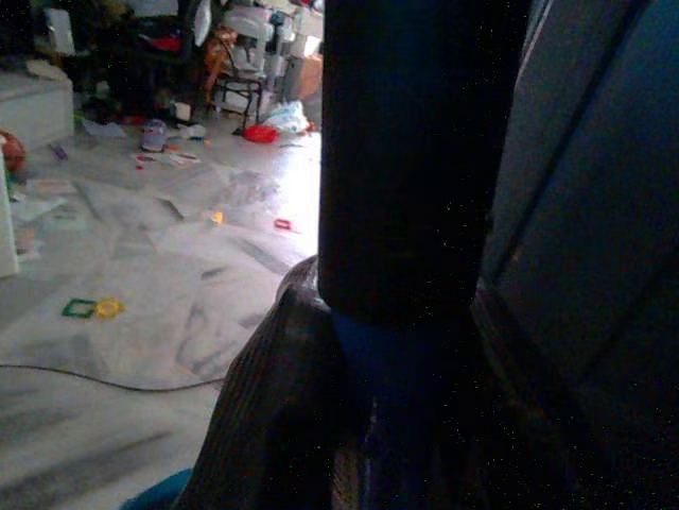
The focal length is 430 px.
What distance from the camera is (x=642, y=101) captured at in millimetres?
367

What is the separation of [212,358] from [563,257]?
102.1 cm

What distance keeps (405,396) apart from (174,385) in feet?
3.859

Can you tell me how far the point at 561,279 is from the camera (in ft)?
1.465

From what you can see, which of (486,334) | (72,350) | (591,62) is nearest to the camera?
(486,334)

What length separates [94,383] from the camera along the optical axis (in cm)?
105.8

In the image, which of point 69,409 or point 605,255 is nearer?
point 605,255

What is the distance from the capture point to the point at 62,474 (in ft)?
2.833

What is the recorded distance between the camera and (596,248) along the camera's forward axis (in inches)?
16.59

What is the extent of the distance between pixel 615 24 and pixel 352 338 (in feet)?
1.407

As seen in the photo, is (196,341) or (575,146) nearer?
(575,146)

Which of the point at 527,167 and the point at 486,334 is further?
the point at 527,167

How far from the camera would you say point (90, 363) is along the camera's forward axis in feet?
3.628

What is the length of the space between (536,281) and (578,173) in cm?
11.8

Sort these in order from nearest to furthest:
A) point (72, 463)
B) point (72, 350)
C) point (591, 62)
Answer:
point (591, 62) < point (72, 463) < point (72, 350)

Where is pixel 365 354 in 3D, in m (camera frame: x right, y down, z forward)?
(0.004, 0.015, 0.064)

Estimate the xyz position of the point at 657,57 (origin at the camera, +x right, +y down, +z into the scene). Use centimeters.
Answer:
(26.2, -15.7, 35.4)

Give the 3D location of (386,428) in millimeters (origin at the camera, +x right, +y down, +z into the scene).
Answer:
(8, 28, 67)

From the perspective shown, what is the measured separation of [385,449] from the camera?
0.069 m

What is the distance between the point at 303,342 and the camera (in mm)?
61

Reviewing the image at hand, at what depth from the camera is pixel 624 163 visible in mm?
387

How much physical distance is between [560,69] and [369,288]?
416 mm

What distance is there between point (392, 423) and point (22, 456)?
110.2 cm
